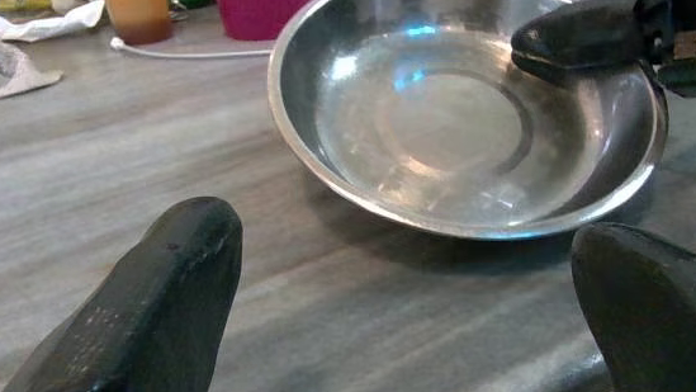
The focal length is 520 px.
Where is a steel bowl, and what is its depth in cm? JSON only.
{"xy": [401, 100], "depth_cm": 24.6}
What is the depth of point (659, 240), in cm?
8.4
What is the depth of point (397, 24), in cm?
27.5
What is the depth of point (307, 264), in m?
0.183
